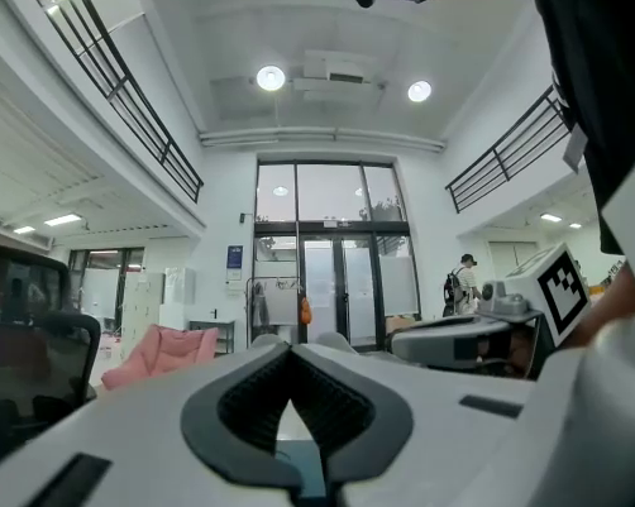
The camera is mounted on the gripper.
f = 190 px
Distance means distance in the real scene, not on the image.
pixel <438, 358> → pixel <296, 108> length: 17 feet
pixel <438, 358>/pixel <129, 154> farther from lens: pixel <129, 154>
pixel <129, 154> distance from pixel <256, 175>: 9 feet
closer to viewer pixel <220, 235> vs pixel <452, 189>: pixel <220, 235>
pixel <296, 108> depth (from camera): 13 feet
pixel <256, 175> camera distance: 13 feet
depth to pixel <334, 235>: 14 feet
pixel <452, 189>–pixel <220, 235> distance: 19 feet
